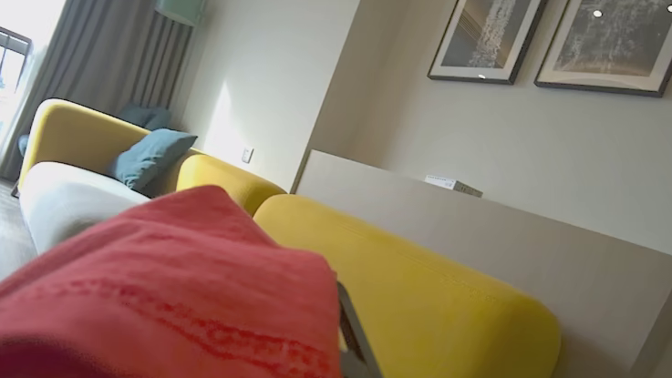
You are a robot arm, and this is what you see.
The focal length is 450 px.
**Question:** How far apart, point to point, are the surface at [232, 137] and the yellow sofa at [437, 305]? Use a full sentence.
**Answer:** Between the surface at [232, 137] and the yellow sofa at [437, 305], the distance is 1.82 m.

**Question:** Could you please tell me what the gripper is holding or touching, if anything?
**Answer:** A red cloth

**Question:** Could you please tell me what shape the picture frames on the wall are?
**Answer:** The picture frames are rectangular.

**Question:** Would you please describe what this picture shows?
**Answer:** A tilted view of a bright room shows red fabric in the foreground, a yellow sofa with a blue-grey cushion, a grey curtain by a window, and framed pictures on the wall.

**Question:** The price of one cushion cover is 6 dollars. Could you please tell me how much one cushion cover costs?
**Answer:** One cushion cover costs 6 dollars.

